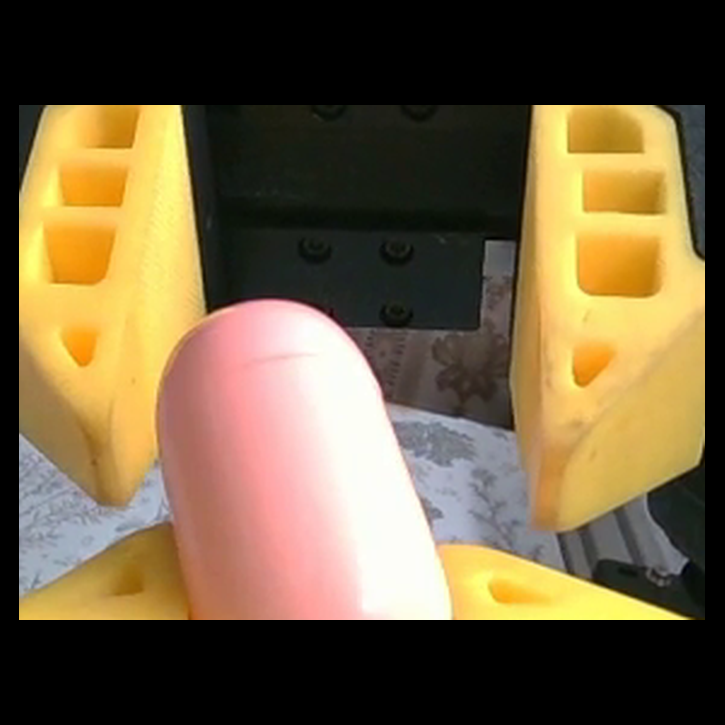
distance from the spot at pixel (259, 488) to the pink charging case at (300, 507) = 0.004 meters.
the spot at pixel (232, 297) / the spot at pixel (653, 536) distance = 0.487 meters.
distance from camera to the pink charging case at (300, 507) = 0.074 meters.
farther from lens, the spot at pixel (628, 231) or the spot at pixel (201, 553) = The spot at pixel (628, 231).
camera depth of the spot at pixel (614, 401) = 0.110 meters.
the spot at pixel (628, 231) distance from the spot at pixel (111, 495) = 0.073 meters.
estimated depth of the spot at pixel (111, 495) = 0.116 meters.
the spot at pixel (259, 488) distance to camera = 0.075 meters.
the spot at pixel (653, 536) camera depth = 0.615 meters.
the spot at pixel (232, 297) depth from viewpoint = 0.191 meters.
